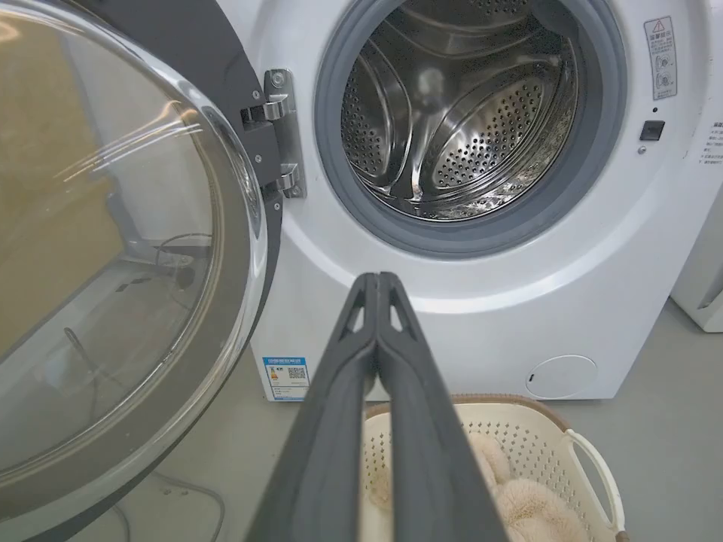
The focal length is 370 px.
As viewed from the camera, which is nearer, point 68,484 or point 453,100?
point 68,484

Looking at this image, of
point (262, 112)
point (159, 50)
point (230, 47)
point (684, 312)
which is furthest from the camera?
point (684, 312)

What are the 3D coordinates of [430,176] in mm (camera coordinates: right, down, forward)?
(149, -207, 800)

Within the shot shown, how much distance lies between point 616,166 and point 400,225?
0.872 ft

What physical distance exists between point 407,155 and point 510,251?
15.37 inches

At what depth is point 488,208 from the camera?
1.632 ft

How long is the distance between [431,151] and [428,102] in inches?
3.88

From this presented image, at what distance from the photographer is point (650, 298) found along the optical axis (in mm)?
480

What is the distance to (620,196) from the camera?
42.2cm

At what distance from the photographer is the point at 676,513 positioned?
0.478 metres

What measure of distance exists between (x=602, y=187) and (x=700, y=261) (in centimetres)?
55.5

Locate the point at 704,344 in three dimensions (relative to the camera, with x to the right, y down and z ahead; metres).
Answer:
(0.730, 0.158, 0.722)

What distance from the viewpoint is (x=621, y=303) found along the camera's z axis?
0.489m

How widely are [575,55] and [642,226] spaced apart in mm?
219

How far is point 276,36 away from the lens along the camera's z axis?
0.358 m

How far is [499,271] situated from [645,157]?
21.5 centimetres

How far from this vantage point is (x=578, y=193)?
1.399ft

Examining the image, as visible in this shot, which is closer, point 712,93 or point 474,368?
point 712,93

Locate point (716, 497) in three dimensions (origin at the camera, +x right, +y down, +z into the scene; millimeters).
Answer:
(519, 334, 486)

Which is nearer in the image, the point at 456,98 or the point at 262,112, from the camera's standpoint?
the point at 262,112

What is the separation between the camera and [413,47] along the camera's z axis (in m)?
0.660

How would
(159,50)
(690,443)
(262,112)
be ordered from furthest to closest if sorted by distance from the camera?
(690,443)
(262,112)
(159,50)

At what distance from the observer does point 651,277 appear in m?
0.461
